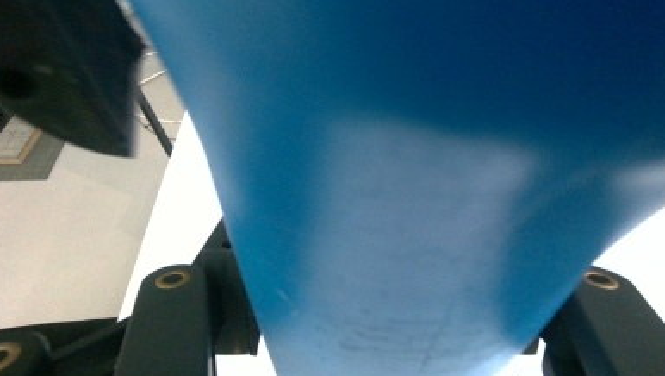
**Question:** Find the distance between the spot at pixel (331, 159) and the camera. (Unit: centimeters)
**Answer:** 4.4 centimetres.

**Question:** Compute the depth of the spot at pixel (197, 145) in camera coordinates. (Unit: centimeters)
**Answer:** 40.3 centimetres.

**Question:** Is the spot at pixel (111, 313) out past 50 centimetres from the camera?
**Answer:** Yes.

